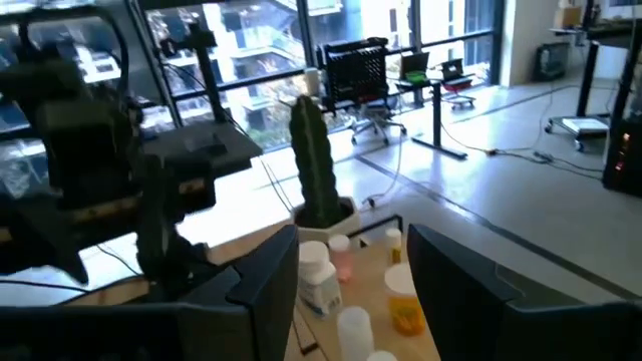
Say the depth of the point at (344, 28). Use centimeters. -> Around 382.3 centimeters.
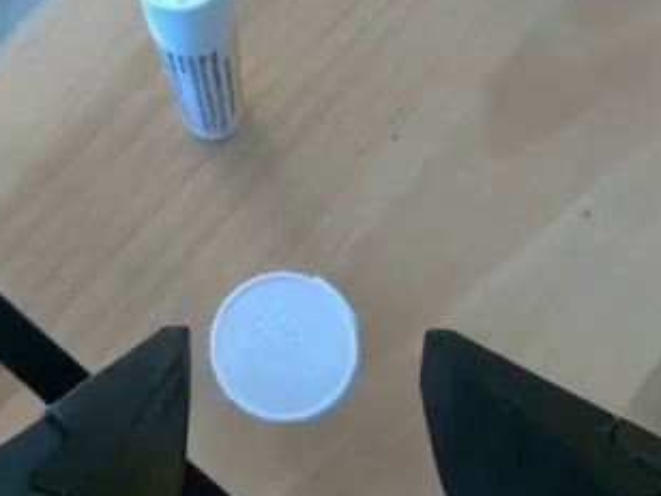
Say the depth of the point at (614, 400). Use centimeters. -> Around 18.7 centimeters.
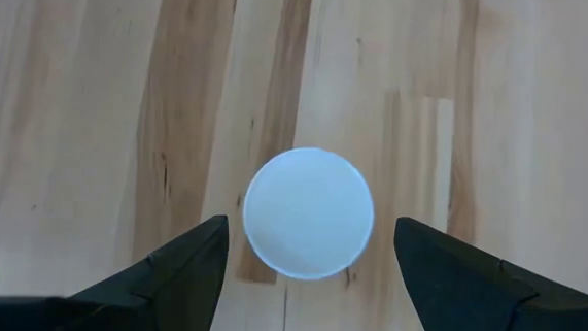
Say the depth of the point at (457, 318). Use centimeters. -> Around 7.5 centimeters.
